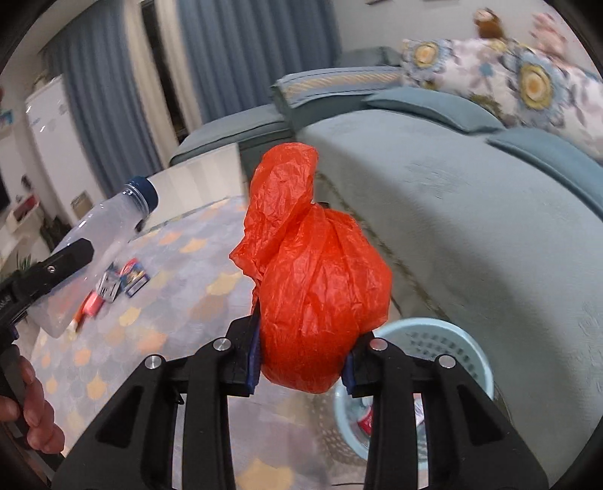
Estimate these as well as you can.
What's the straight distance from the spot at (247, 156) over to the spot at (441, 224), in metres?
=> 1.114
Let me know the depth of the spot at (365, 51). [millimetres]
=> 1270
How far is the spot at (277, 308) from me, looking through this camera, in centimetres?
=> 8.6
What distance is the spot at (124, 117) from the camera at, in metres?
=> 1.493
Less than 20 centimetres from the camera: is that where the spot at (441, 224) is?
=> No.
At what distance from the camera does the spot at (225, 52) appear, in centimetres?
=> 150.6
